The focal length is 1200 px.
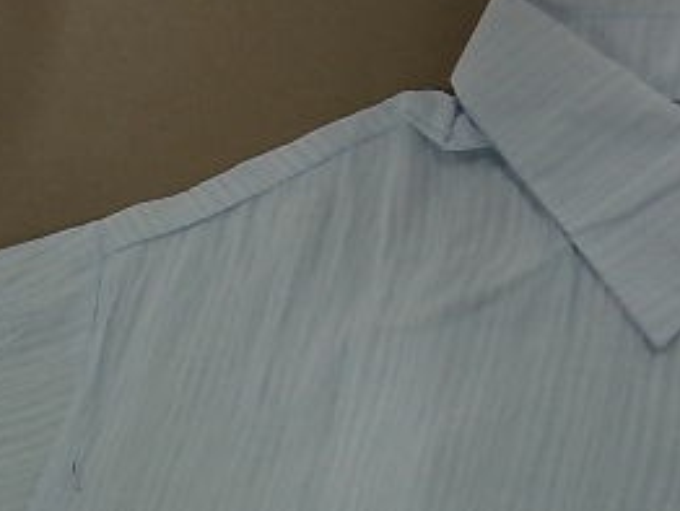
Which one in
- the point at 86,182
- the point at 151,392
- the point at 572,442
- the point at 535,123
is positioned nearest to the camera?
the point at 572,442

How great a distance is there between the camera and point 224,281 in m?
0.45

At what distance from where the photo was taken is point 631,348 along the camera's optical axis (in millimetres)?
375

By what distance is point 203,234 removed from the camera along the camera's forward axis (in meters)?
0.46

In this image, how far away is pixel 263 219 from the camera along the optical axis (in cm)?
44.7

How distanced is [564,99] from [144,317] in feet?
0.57

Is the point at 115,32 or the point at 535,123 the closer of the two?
the point at 535,123

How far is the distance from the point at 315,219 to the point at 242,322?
0.151 ft

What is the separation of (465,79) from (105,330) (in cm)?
16.6

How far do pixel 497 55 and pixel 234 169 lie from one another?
0.11 meters

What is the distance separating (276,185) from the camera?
1.469ft

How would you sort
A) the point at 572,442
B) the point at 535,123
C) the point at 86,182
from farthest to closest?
1. the point at 86,182
2. the point at 535,123
3. the point at 572,442

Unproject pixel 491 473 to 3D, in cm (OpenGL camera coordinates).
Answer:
(4.8, -6.9, -38.1)

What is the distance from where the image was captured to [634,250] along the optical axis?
0.38 meters

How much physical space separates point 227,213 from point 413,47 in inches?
3.60

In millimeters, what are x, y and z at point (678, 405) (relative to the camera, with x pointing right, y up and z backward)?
(102, -45, -364)

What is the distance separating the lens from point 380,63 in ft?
1.46

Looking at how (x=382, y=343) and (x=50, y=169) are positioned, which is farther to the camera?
(x=50, y=169)

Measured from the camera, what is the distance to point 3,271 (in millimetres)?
490

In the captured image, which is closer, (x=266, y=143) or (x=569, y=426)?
(x=569, y=426)

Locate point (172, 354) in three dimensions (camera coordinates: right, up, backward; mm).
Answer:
(-63, -37, -446)

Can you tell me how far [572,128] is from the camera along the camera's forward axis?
400 mm

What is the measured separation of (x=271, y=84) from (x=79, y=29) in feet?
0.34
